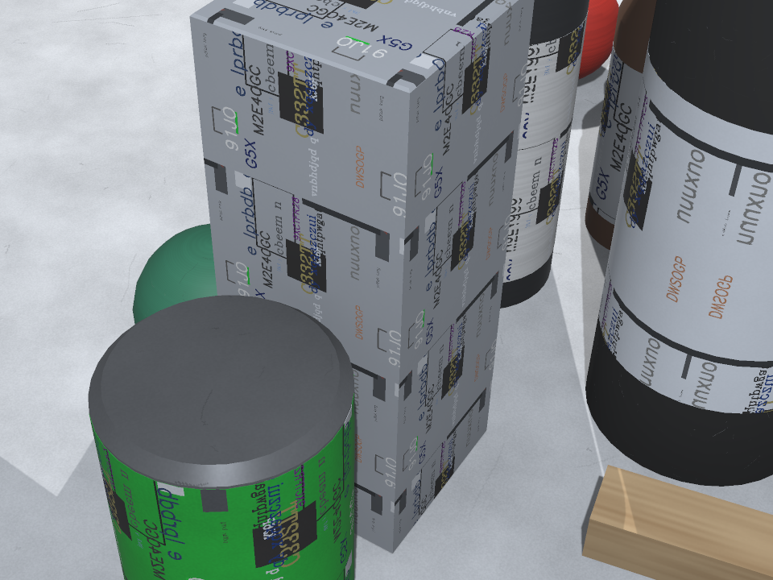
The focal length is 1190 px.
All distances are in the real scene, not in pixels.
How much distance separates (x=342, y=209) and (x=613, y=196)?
0.23 meters

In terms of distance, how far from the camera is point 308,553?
0.34 metres

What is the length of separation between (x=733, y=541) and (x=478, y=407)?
10.2 centimetres

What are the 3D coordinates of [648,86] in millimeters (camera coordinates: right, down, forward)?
(83, -65, 378)

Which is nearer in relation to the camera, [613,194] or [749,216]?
[749,216]

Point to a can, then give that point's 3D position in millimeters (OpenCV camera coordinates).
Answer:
(228,444), at (-41, 40, 312)

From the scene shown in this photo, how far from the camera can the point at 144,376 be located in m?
0.33

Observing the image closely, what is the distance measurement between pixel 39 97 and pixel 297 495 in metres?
0.39

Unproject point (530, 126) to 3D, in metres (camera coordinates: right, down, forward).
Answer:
(0.055, -0.063, 0.457)

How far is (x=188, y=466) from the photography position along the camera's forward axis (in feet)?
1.01

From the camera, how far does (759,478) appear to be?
0.45 metres

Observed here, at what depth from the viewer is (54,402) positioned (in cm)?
47.1

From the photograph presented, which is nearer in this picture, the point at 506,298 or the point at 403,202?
the point at 403,202

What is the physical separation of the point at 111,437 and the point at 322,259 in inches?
3.14

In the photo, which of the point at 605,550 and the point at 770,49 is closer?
the point at 770,49

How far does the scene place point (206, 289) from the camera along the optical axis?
1.419 feet

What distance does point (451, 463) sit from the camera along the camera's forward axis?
1.443 feet

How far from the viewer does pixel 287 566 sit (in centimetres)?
33.7
